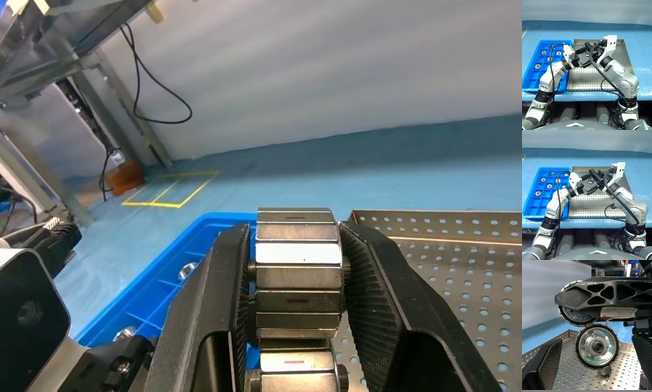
**Question:** Estimate depth: the metal roller seen at x=295, y=265. (in centimetres) Return JSON.
**Answer:** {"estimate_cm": 8}

**Question:** In this image, which is closer: the spot at x=271, y=29 or the spot at x=411, y=41? Return JSON.
**Answer:** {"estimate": "spot at x=411, y=41"}

**Question:** Find the depth of the spot at x=371, y=113. (in centimetres) Return JSON.
**Answer:** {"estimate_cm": 61}

**Question:** i need the depth for the spot at x=224, y=176
(in centimetres) Return JSON.
**Answer:** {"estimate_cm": 77}

**Question:** which is nearer, the spot at x=379, y=377 or the spot at x=275, y=228
Return JSON.
**Answer:** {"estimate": "spot at x=379, y=377"}

**Question:** How far back from the lens is the spot at x=354, y=177? (in centimetres) Return JSON.
**Answer:** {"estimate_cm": 52}

